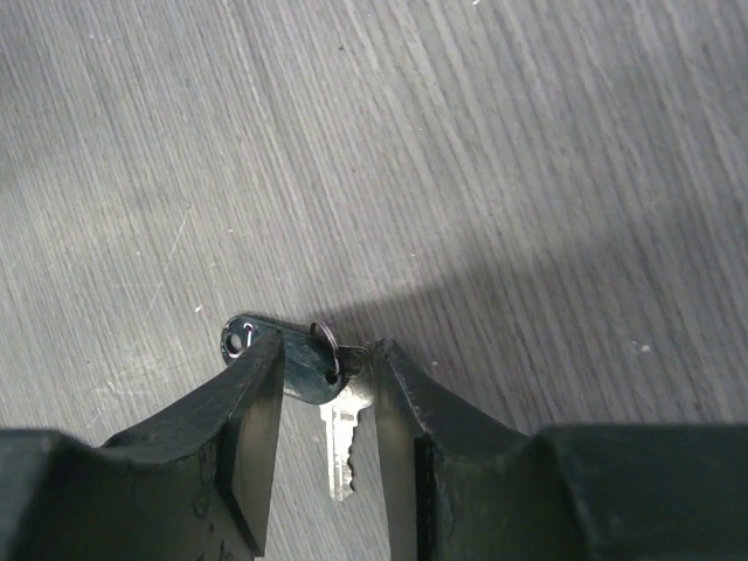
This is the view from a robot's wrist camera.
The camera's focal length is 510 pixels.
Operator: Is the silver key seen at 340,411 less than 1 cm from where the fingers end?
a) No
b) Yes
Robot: a
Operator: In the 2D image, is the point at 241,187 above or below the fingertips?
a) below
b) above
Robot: b
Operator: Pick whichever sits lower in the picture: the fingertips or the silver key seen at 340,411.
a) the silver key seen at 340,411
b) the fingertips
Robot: a
